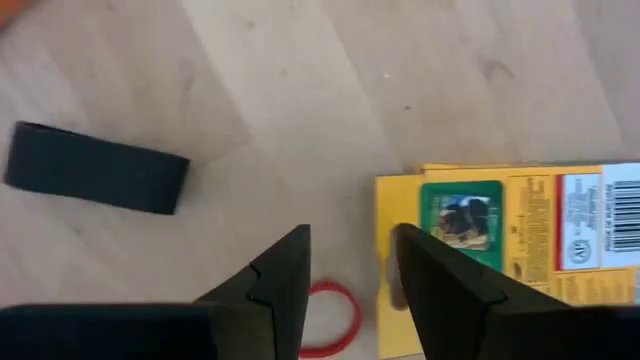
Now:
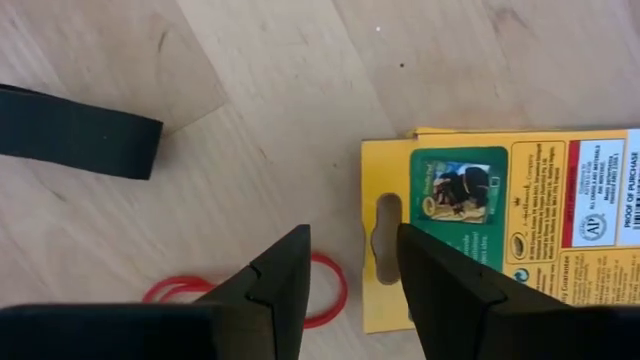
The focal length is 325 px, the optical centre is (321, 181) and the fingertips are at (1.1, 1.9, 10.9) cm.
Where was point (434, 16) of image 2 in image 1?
[435, 65]
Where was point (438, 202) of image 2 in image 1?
[445, 231]
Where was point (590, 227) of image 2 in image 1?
[577, 251]
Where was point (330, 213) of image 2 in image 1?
[345, 244]
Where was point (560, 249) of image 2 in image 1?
[553, 272]
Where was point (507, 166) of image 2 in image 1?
[503, 198]
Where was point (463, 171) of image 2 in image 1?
[465, 203]
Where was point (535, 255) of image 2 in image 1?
[532, 278]
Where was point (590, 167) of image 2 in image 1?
[574, 198]
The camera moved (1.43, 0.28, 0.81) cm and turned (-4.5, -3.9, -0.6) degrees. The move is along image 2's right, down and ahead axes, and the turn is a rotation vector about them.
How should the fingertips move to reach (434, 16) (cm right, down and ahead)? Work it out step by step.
Same point in image 1: (435, 65)
Lens distortion: small
Without the rotation = (435, 65) rotated by (4.5, 3.9, 0.6) degrees = (466, 33)
Shift in x = 466 - 434 = 32 px
Pixels from centre = 466 - 321 = 145 px
Depth = (focal length × move right - pixels from centre × move ahead) / shift = (325 × 1.43 - 145 × 0.81) / 32 = (464.75 - 117.45) / 32 = 347.3 / 32 = 10.9 cm
Right of the camera = (x - centre x) × depth / focal length = (434 - 321) × 10.9 / 325 = 3.8 cm
Down from the camera = (y - centre y) × depth / focal length = (16 - 181) × 10.9 / 325 = -5.5 cm
From the fingertips = (right, down, depth) - fingertips = (3.8, -5.5, 10.9) - (1.1, 1.9, 10.9) = (2.7, -7.4, 0.0) cm
Would the fingertips close on that exact spot? no
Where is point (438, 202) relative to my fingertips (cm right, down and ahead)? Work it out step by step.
Same point in image 1: (445, 231)
Lens distortion: small
Without the rotation = (445, 231) rotated by (4.5, 3.9, 0.6) degrees = (469, 208)
Shift in x = 469 - 438 = 31 px
Pixels from centre = 469 - 321 = 148 px
Depth = (focal length × move right - pixels from centre × move ahead) / shift = (325 × 1.43 - 148 × 0.81) / 31 = (464.75 - 119.88) / 31 = 344.87 / 31 = 11.1 cm
Right of the camera = (x - centre x) × depth / focal length = (438 - 321) × 11.1 / 325 = 4.0 cm
Down from the camera = (y - centre y) × depth / focal length = (202 - 181) × 11.1 / 325 = 0.7 cm
From the fingertips = (right, down, depth) - fingertips = (4.0, 0.7, 11.1) - (1.1, 1.9, 10.9) = (2.9, -1.2, 0.2) cm
Would the fingertips close on that exact spot? maybe
